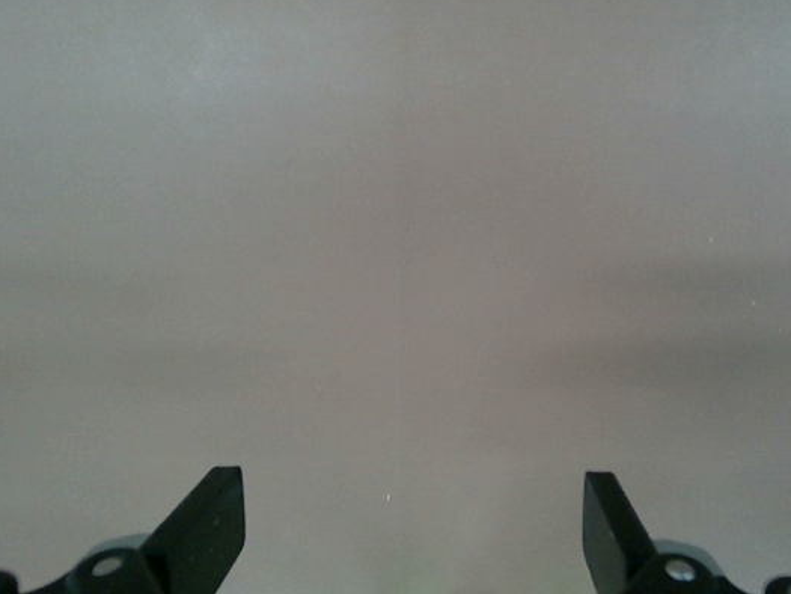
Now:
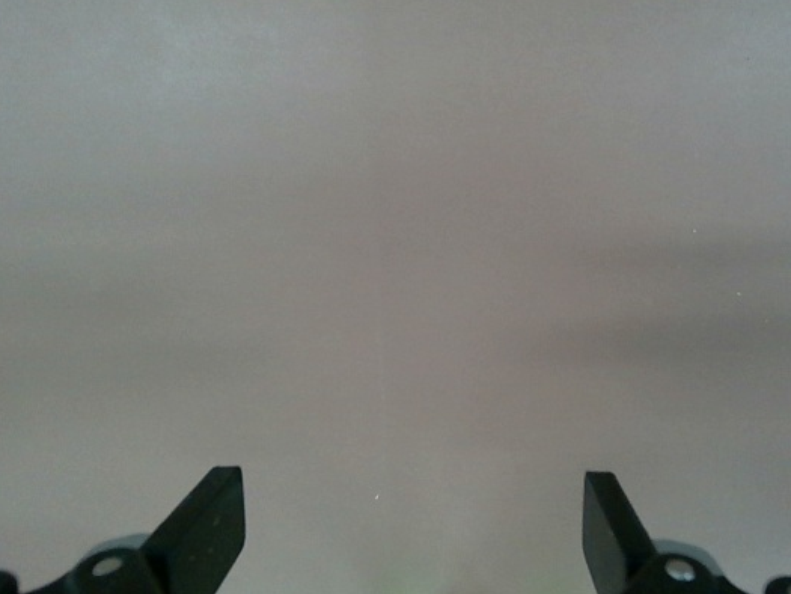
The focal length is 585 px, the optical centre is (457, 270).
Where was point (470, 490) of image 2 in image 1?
[482, 492]
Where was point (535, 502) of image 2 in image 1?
[546, 506]
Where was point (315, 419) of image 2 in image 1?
[330, 417]
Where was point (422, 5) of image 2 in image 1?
[450, 11]
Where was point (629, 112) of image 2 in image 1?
[649, 120]
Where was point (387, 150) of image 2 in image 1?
[411, 151]
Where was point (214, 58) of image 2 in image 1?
[246, 57]
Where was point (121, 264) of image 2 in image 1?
[145, 257]
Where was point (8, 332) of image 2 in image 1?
[32, 321]
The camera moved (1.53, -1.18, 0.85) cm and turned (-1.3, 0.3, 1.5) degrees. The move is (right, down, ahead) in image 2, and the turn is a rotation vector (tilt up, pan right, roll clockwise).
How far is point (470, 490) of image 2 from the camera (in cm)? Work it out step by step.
Match in image 1: (482, 492)
Lens distortion: small
With the camera's turn undone = (482, 492) rotated by (1.3, -0.3, -1.5) degrees = (484, 476)
Shift in x = 484 - 470 = 14 px
Pixels from centre = 484 - 457 = 27 px
Depth = (focal length · move right - pixels from centre · move ahead) / shift = (585 · 1.53 - 27 · 0.85) / 14 = (895.05 - 22.95) / 14 = 872.1 / 14 = 62.3 cm
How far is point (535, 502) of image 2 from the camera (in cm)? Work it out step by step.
Match in image 1: (546, 506)
Lens distortion: small
With the camera's turn undone = (546, 506) rotated by (1.3, -0.3, -1.5) degrees = (548, 488)
Shift in y = 488 - 502 = -14 px
Pixels from centre = 488 - 270 = 218 px
Depth = (focal length · move down - pixels from centre · move ahead) / shift = (585 · (-1.18) - 218 · 0.85) / (-14) = (-690.3 - 185.3) / (-14) = -875.6 / (-14) = 62.5 cm
